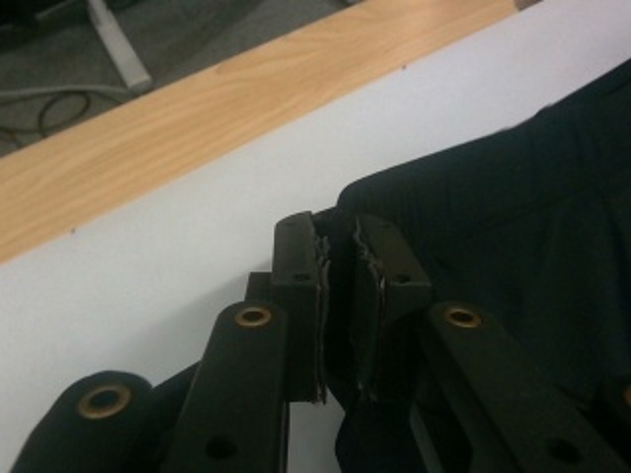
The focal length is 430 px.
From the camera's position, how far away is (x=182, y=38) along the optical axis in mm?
1267

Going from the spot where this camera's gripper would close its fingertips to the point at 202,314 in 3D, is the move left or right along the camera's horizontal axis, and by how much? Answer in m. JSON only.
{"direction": "left", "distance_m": 0.050}

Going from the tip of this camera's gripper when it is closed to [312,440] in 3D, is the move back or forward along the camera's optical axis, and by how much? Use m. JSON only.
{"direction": "forward", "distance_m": 0.031}

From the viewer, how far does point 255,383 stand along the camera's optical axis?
2.26 inches

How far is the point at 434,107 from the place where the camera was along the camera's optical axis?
233mm

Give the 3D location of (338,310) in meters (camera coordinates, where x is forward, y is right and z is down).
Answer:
(0.100, 0.005, 0.017)

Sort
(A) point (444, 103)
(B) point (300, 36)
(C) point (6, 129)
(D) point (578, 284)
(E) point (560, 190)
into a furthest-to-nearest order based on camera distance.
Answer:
(C) point (6, 129), (B) point (300, 36), (A) point (444, 103), (E) point (560, 190), (D) point (578, 284)

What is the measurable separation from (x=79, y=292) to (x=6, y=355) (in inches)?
1.41

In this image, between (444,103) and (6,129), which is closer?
(444,103)

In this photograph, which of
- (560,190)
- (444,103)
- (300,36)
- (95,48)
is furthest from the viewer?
(95,48)

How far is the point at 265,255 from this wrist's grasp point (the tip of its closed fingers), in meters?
0.079

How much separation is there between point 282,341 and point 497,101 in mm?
216

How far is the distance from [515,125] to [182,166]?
18.1cm

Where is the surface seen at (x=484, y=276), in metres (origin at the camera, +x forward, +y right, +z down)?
(0.177, 0.068, 0.016)

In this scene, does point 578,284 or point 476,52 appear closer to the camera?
point 578,284

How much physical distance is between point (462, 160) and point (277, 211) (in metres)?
0.092

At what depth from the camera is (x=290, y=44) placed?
0.978 feet

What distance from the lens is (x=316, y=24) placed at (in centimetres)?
30.9

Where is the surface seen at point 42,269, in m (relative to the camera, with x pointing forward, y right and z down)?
(0.185, -0.124, 0.015)

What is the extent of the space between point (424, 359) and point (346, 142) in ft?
0.533

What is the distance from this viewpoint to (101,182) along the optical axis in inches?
9.40

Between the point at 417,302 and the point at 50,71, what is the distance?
4.884 ft

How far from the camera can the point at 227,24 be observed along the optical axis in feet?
4.249

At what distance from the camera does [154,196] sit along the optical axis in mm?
206

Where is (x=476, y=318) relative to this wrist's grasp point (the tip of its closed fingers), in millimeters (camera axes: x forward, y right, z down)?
(-40, 23, 7)

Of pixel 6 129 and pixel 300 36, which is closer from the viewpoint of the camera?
pixel 300 36

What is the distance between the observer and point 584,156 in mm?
205
